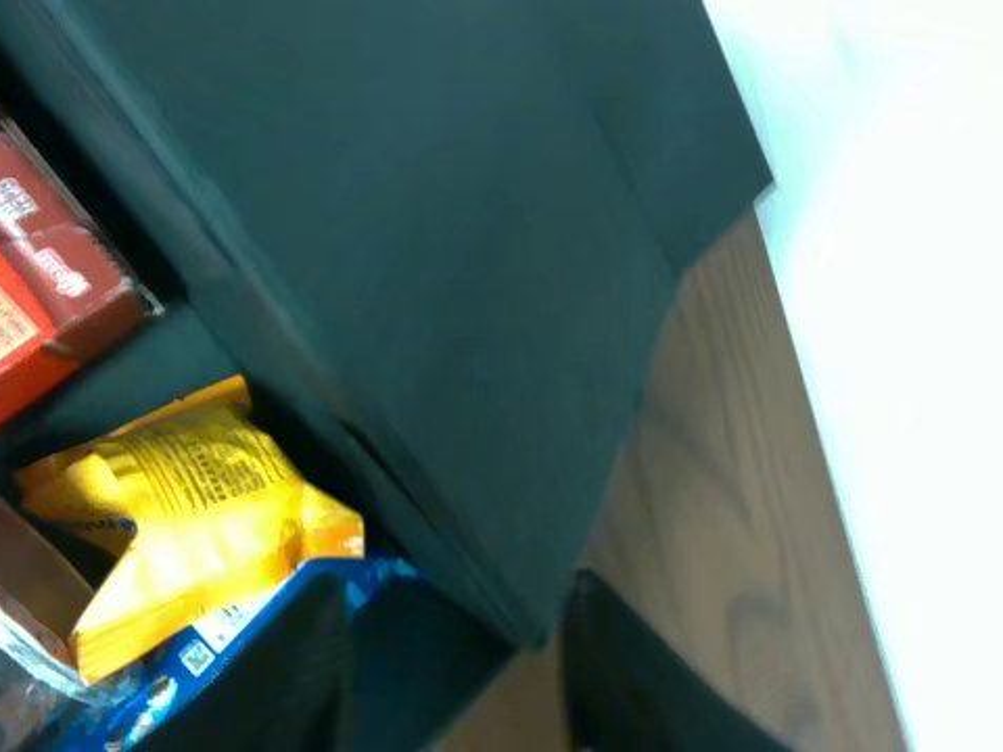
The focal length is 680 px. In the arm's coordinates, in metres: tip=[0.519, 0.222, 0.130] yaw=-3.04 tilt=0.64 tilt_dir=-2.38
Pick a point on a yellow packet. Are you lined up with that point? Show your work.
Yellow packet: pixel (182, 491)
Where the gripper would land, going straight down: (279, 499)
Offset right in the image ≈ -0.022 m
Offset up in the image ≈ 0.003 m
Image right, in the arm's axes = (cos(yaw), sin(yaw)) = (cos(-3.04), sin(-3.04)) = (-0.995, -0.101)
Image up, in the arm's axes = (-sin(yaw), cos(yaw)) = (0.101, -0.995)
Move = offset right × image right + offset up × image up = -0.022 × (-0.995, -0.101) + 0.003 × (0.101, -0.995) = (0.022, -0.001) m
Target = tip + move = (0.519, 0.222) + (0.022, -0.001) = (0.541, 0.221) m
Length of the move = √(0.022² + (-0.001)²) = 0.022 m
Lined up (within 0.02 m)? 0.022 ≥ 0.02, so no
